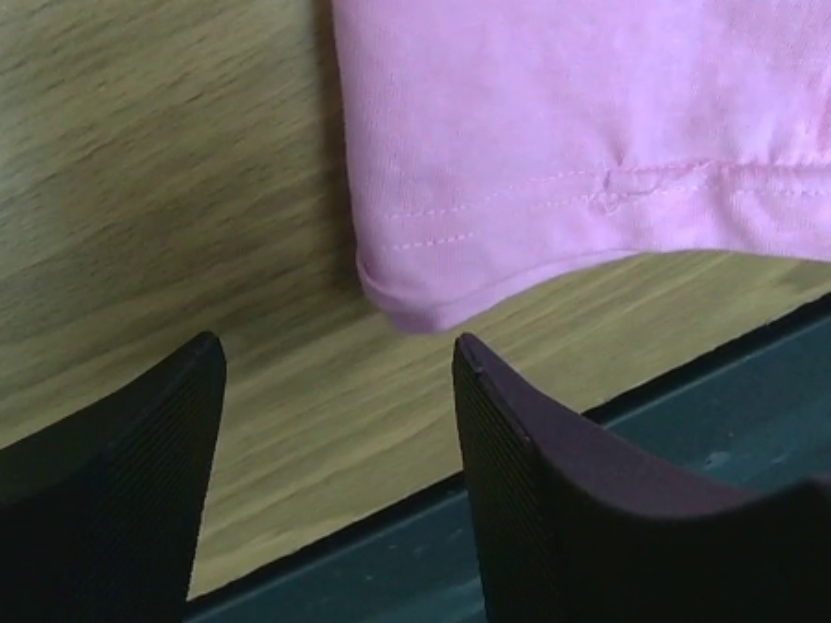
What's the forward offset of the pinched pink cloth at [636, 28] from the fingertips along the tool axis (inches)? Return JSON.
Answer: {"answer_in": 1.7}
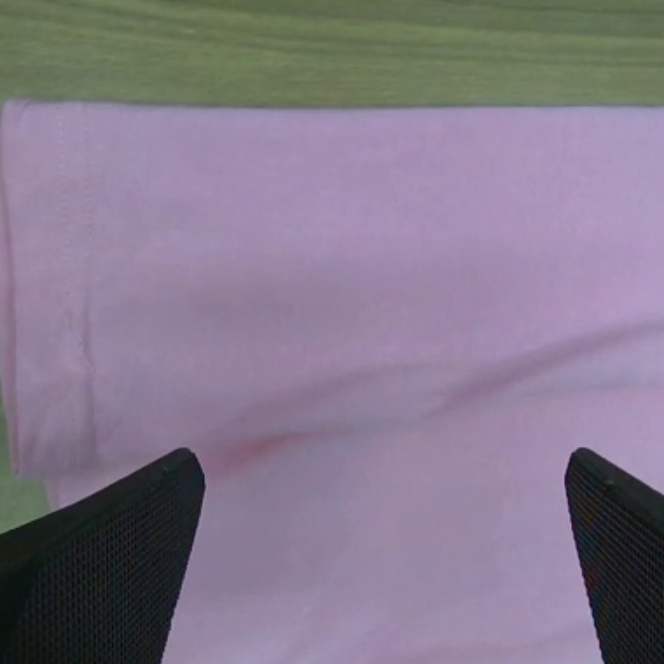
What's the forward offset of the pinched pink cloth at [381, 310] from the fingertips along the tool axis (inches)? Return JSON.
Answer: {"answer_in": 3.5}
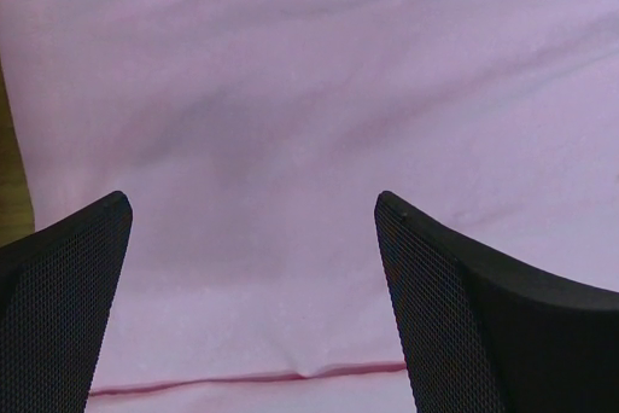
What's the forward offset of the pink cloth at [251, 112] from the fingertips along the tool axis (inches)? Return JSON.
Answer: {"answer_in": 2.7}
